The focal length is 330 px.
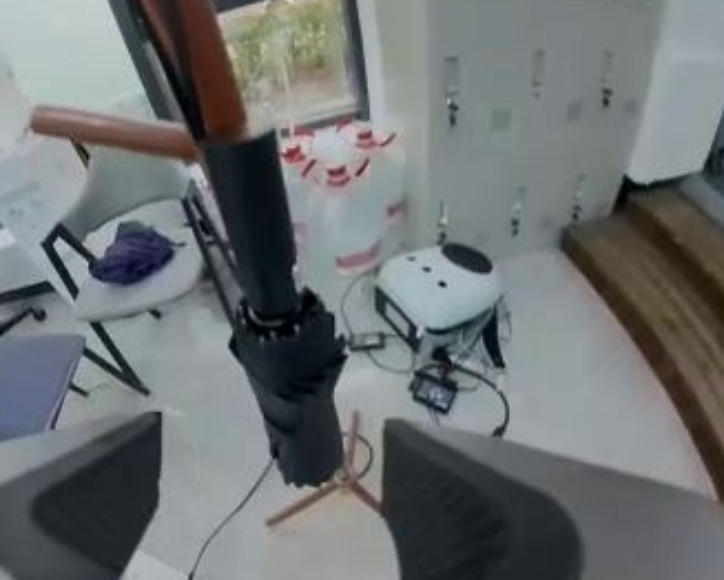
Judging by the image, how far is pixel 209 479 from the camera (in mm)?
856

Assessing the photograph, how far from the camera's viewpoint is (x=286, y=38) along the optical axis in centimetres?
125.7

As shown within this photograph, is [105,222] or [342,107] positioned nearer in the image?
[105,222]

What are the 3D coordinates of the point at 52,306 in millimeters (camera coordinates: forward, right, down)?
(1340, -1677, 138)

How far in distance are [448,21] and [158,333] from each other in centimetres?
145.3

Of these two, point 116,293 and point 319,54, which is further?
point 319,54

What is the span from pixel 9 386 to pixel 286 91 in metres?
1.657

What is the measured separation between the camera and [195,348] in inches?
45.29

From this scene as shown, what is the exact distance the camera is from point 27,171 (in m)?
0.706

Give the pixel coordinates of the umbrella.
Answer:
(271, 282)

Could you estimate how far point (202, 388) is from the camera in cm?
105.0

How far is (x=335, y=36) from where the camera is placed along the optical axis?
4.308ft

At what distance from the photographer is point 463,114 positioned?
91.1 cm

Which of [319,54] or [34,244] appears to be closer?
[34,244]

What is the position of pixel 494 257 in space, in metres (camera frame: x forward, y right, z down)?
(1.373, 0.539, -0.122)

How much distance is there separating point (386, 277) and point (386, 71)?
2.478 feet

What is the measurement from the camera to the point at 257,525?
783 millimetres

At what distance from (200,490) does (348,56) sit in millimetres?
1830
